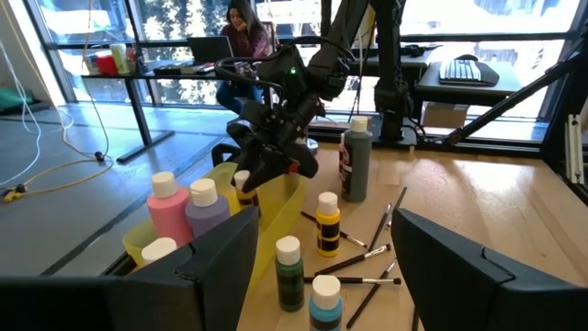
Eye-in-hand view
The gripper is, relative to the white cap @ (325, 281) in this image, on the left.
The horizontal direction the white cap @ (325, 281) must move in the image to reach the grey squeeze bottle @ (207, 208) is left.
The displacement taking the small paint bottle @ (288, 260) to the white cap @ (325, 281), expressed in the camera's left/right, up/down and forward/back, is 37 mm right, 7 mm down and 45 mm back.
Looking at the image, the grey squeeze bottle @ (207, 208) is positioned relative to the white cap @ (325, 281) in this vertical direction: up.
